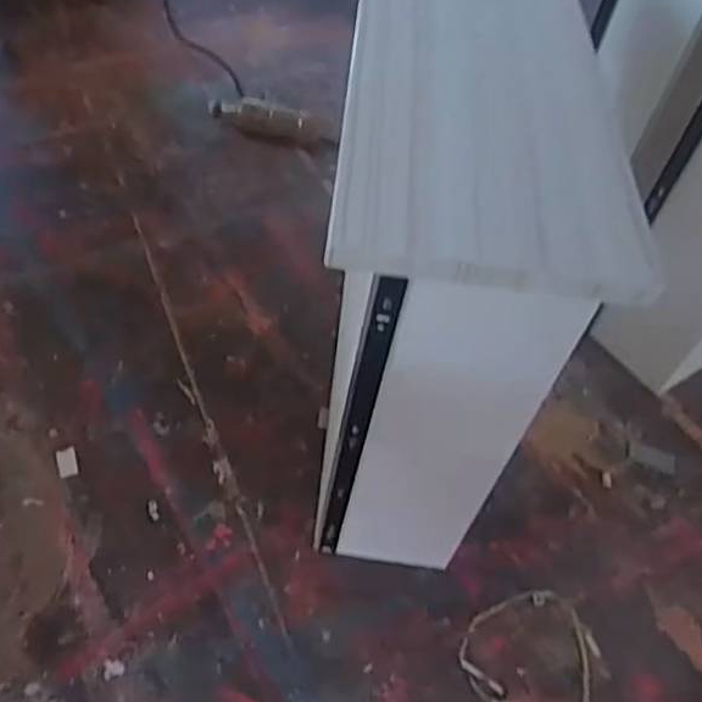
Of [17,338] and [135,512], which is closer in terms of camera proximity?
[135,512]

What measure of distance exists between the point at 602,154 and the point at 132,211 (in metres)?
0.824

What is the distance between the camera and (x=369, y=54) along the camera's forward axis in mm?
527

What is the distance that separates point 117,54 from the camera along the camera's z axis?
1.409 metres

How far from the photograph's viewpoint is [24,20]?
1442 mm

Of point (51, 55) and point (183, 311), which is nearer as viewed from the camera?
point (183, 311)

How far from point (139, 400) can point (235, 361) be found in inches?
5.39

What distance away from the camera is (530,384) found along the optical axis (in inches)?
22.43

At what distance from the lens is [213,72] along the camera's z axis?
4.539 feet

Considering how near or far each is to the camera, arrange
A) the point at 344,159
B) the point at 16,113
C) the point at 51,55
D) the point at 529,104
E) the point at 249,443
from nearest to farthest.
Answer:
the point at 344,159
the point at 529,104
the point at 249,443
the point at 16,113
the point at 51,55

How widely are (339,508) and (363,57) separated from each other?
419mm

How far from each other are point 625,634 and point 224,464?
47.4 cm

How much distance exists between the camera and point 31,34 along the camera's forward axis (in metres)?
1.414

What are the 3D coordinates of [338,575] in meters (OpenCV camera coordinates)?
(-0.015, 0.242, 0.796)

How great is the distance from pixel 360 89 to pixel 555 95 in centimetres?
14.1

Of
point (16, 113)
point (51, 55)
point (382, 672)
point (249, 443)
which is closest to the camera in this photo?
point (382, 672)

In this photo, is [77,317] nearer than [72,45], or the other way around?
[77,317]

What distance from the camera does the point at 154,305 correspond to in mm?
994

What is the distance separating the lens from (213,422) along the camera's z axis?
895 millimetres

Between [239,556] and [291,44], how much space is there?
1087 mm

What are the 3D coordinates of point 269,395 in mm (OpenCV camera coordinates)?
(-106, 57, 929)

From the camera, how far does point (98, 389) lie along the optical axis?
90.0 centimetres

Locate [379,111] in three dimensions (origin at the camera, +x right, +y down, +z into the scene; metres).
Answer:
(0.019, -0.163, 0.481)
